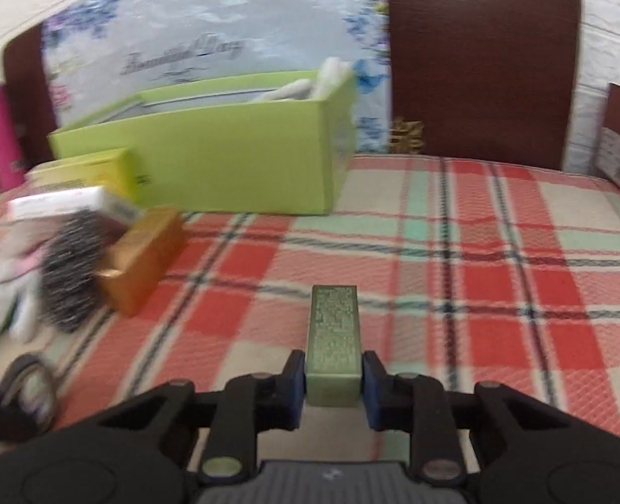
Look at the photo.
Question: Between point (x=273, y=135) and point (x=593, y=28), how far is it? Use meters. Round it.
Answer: about 0.38 meters

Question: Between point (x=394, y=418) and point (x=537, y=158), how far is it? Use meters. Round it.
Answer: about 0.39 meters

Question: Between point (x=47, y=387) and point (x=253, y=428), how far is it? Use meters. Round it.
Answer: about 0.16 meters

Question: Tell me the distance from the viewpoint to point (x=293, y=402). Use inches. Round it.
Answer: about 4 inches

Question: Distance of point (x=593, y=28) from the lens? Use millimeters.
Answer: about 275 millimeters

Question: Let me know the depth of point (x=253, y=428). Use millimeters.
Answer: about 70 millimeters

